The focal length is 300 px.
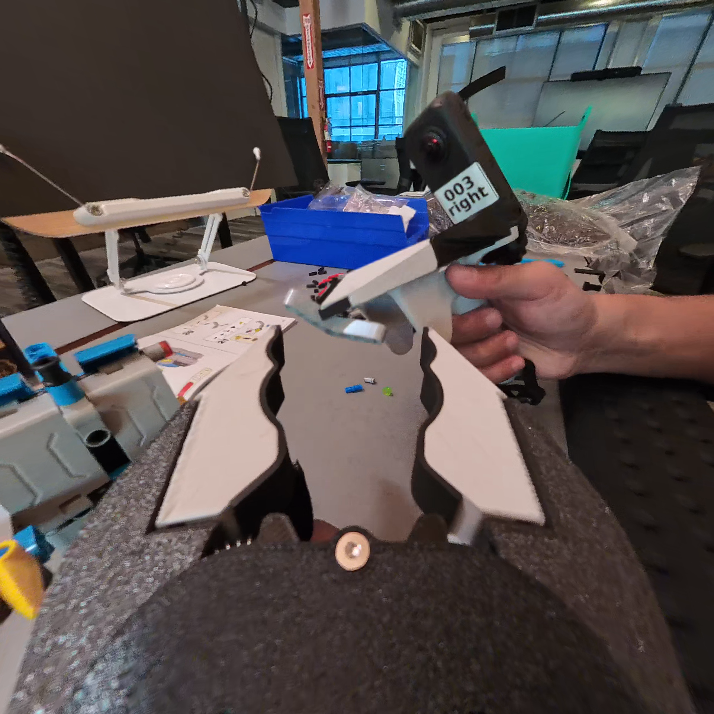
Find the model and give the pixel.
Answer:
[77, 417]

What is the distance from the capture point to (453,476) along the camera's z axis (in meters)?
0.068

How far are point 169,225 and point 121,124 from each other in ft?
13.413

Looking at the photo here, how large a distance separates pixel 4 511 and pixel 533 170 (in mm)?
1524

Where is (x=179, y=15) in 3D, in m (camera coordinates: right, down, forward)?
(-0.231, -0.443, 0.388)

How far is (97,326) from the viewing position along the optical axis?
0.390 meters

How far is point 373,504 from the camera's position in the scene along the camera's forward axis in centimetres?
18.9

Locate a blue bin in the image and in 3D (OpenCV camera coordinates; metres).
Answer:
(340,235), at (-0.030, -0.217, 0.537)

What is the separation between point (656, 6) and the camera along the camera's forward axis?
413.6cm

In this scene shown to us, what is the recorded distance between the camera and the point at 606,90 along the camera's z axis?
15.319 feet

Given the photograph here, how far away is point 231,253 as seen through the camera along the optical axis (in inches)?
26.15

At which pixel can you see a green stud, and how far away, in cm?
[387, 392], 27.4 cm

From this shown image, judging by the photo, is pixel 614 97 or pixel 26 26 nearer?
pixel 26 26

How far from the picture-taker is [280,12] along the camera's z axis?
4.437 m

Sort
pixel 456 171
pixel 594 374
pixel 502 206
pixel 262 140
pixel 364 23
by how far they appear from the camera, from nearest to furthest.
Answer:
1. pixel 502 206
2. pixel 456 171
3. pixel 594 374
4. pixel 262 140
5. pixel 364 23

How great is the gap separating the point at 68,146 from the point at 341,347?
347mm

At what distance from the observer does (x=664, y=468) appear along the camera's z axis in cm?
18.6

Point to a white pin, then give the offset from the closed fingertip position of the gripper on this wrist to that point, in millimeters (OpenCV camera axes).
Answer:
(369, 380), offset (12, 37, 134)

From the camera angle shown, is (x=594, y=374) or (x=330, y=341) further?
(x=330, y=341)

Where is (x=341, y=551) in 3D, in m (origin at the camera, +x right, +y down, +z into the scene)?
(-0.003, 0.034, 0.052)
